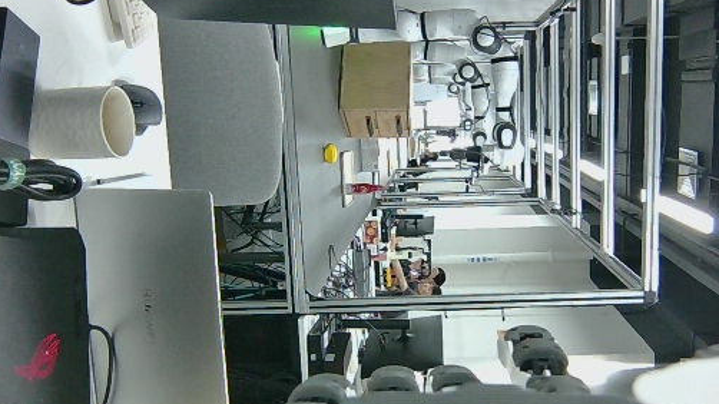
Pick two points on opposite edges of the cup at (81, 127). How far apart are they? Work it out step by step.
Actual span ≈ 8.1 cm
Edges: (81, 88), (81, 158)
Span in the image = 158 − 88 = 70 px
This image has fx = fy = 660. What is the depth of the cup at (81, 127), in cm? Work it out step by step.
Depth = focal length × actual span ÷ span in the image = 660 × 8.1 ÷ 70 = 76.4 cm
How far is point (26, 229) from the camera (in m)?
0.705
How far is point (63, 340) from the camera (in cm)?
72.1
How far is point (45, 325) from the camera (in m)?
0.699
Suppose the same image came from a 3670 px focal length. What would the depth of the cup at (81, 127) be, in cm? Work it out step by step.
Depth = focal length × actual span ÷ span in the image = 3670 × 8.1 ÷ 70 = 424.7 cm
